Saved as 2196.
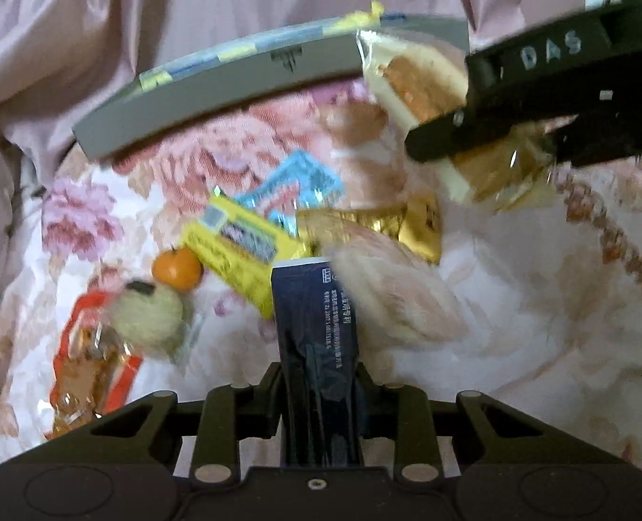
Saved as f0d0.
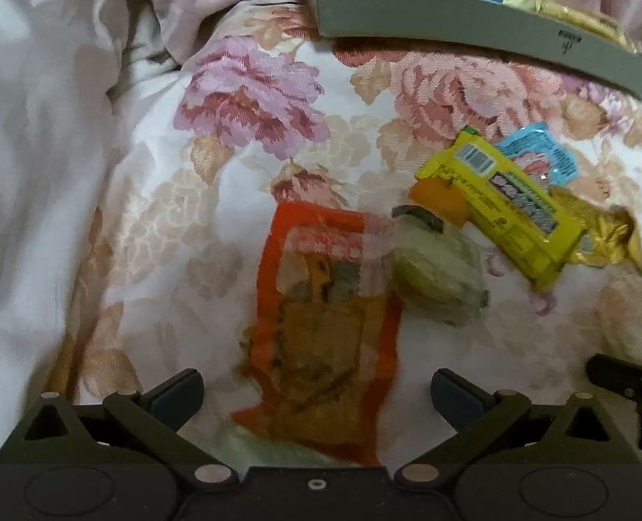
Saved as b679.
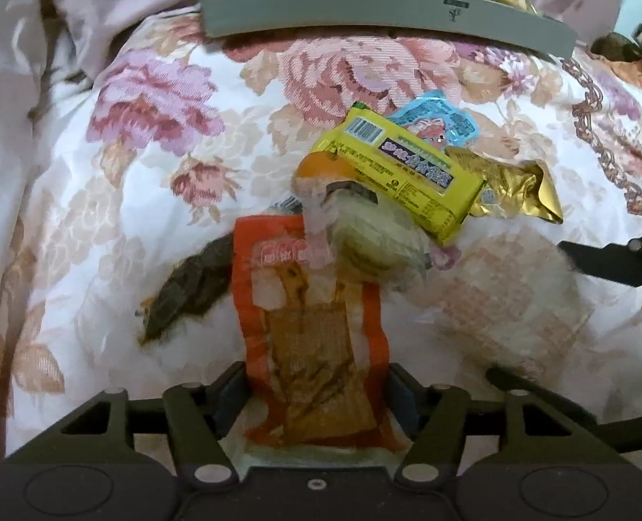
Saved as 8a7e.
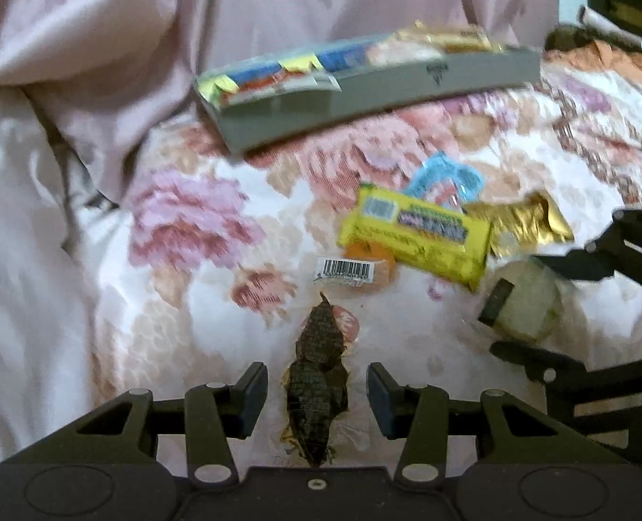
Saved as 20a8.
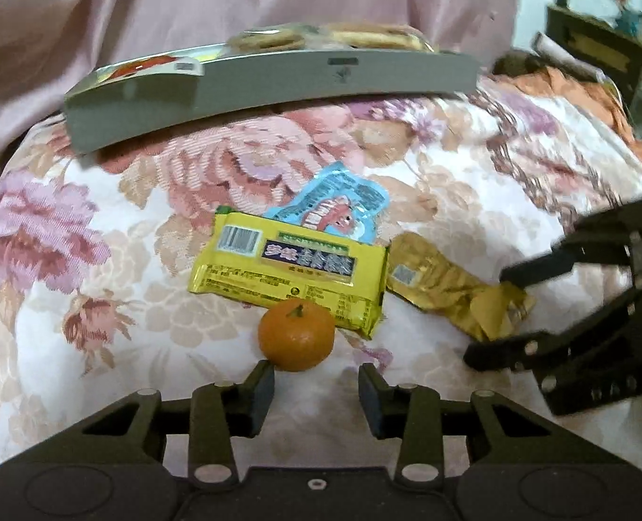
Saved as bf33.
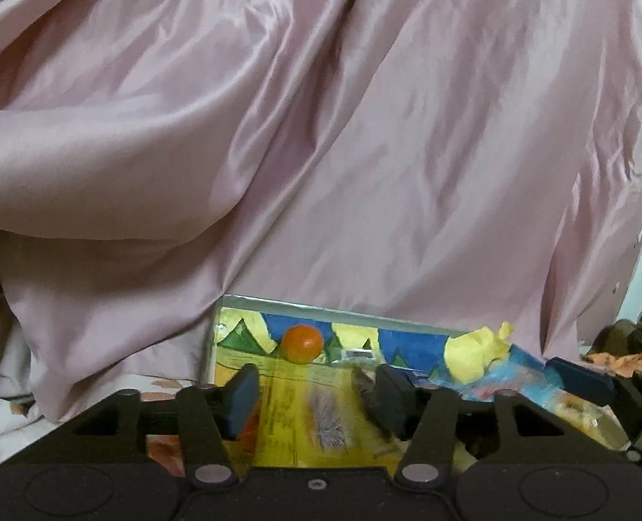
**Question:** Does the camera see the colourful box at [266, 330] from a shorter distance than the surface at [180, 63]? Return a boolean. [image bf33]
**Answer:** False

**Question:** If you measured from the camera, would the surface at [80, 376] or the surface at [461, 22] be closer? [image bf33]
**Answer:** The surface at [80, 376].

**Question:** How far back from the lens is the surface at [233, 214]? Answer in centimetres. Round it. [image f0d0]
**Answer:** 20 centimetres.

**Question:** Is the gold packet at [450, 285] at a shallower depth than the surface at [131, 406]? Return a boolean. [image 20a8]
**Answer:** False

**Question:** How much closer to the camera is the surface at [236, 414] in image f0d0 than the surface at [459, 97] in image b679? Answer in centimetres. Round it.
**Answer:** 13 centimetres.

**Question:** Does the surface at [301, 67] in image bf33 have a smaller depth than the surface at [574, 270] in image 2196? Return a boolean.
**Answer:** False

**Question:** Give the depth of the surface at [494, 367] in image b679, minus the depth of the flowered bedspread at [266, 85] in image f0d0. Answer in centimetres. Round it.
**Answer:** -7 centimetres.

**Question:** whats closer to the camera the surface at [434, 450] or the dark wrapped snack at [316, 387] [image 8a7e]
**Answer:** The surface at [434, 450].

